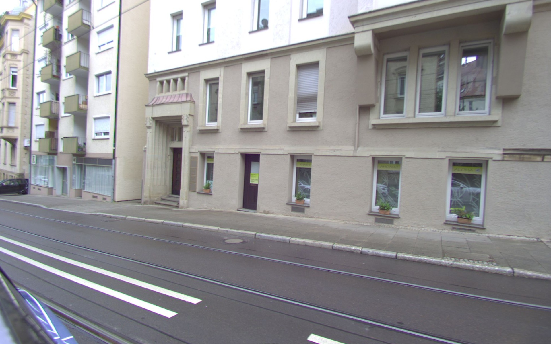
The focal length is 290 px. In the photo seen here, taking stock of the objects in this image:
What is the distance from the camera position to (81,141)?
20228 mm

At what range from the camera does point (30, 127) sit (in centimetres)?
2730

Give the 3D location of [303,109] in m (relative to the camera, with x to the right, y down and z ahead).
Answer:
(1.14, -2.12, 10.21)

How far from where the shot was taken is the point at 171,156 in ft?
48.4

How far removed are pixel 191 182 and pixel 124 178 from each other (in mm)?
6538

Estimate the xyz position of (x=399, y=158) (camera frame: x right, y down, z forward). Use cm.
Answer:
(387, -36, 864)

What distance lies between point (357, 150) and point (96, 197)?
1621cm

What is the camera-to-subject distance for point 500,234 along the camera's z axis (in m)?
7.04

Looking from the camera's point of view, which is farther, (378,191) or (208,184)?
(208,184)

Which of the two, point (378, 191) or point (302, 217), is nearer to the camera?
point (378, 191)

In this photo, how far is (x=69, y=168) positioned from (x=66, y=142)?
1.86 metres

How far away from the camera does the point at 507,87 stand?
22.5 feet

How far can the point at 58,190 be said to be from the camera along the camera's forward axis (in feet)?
69.7

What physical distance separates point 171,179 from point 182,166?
0.96m

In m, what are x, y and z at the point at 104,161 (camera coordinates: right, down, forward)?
(-10.02, -0.55, 17.25)

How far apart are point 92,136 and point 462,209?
19.8 meters

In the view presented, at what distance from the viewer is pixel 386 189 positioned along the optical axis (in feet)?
29.8

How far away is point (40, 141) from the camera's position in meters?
21.9

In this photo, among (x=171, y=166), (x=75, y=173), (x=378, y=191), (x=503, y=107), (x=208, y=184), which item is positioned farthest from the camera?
(x=75, y=173)

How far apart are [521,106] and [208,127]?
10196 mm

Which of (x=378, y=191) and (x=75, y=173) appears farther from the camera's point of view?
(x=75, y=173)

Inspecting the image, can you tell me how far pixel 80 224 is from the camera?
363 inches

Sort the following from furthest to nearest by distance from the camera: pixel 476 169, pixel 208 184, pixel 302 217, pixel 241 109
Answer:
pixel 208 184
pixel 241 109
pixel 302 217
pixel 476 169
